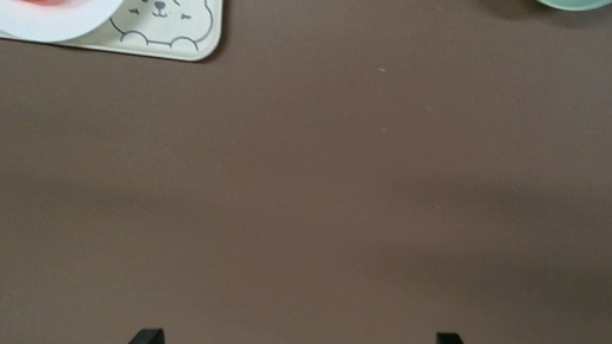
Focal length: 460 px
Q1. Is the tray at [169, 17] to the gripper's left or to its right?
(a) right
(b) left
A1. (b) left

Q2. Along the direction of approach, how far does the tray lie ahead of the tips?
(a) 35 cm
(b) 66 cm
A2. (a) 35 cm

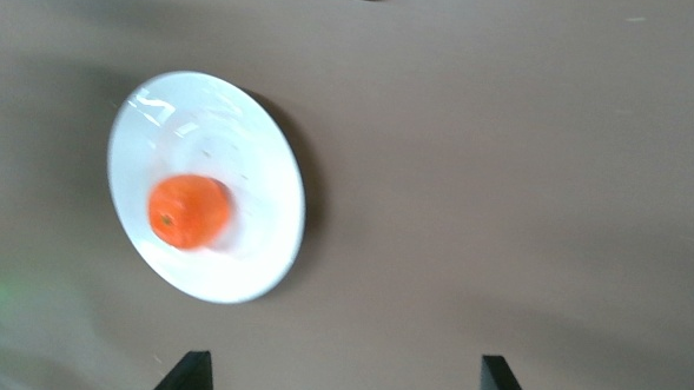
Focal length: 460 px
Q3. Is the orange to the gripper's left or to its right?
(a) right
(b) left
A3. (b) left

Q4. Along the direction of approach, how far does the plate at [186, 123] lie ahead of the tips?
(a) 30 cm
(b) 16 cm
A4. (a) 30 cm

